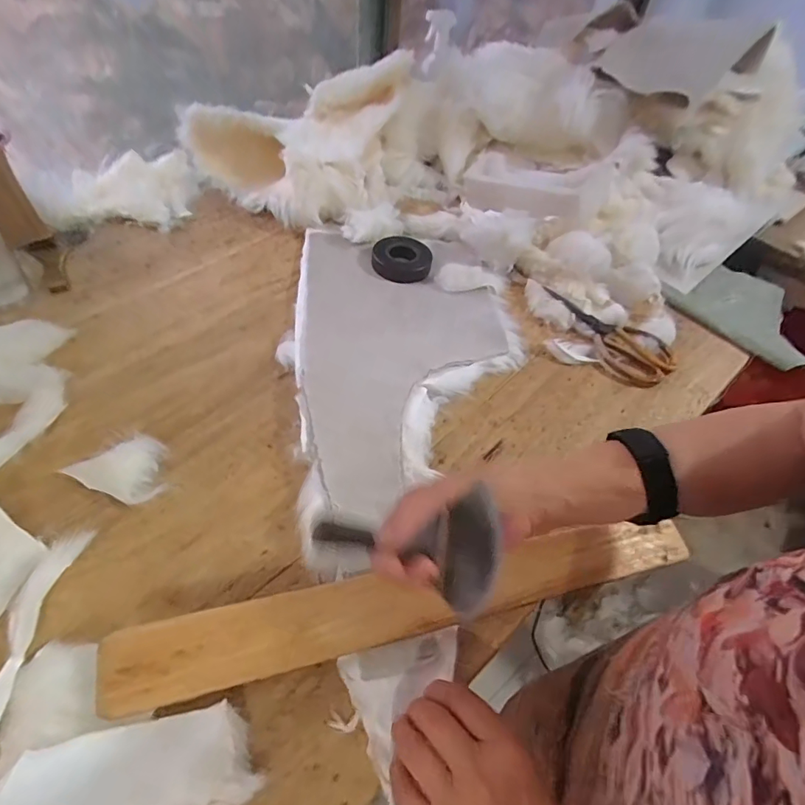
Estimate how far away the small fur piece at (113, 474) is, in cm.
42.8
